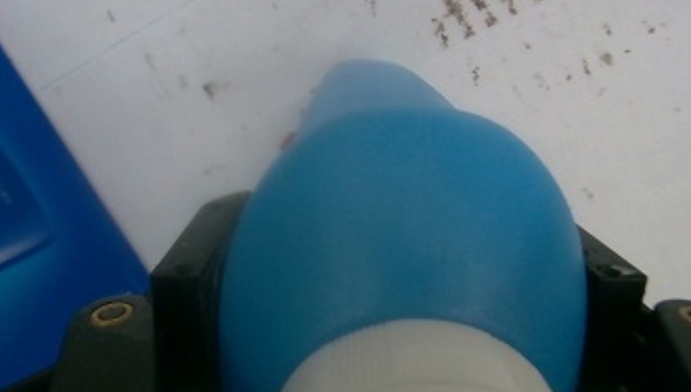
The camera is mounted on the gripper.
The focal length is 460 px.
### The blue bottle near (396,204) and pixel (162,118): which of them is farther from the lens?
pixel (162,118)

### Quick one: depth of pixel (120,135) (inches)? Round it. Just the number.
9

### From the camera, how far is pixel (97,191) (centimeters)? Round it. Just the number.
24

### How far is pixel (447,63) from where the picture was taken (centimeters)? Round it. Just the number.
22

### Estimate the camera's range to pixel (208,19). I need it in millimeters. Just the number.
217

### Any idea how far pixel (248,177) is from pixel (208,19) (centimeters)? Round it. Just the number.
8

